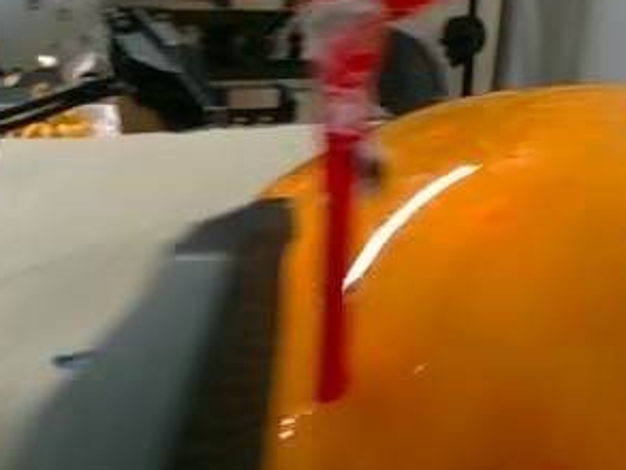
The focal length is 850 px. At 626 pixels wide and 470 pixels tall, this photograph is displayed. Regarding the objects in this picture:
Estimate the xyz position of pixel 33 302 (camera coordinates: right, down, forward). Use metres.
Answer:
(-0.162, 0.038, 0.520)

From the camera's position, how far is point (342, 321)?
0.112 meters

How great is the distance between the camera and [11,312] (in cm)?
51.1

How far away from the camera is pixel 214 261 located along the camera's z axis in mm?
86

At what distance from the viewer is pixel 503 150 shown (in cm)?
14.4

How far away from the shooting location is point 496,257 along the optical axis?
12.0 centimetres

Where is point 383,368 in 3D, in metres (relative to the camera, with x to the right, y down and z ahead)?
(0.010, 0.018, 0.118)

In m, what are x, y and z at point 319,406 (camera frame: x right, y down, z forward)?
(0.001, 0.024, 0.121)

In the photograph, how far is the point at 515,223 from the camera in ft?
0.407

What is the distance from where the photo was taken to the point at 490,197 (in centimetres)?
13.2

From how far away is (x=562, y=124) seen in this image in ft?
0.483

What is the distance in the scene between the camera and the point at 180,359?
71 millimetres
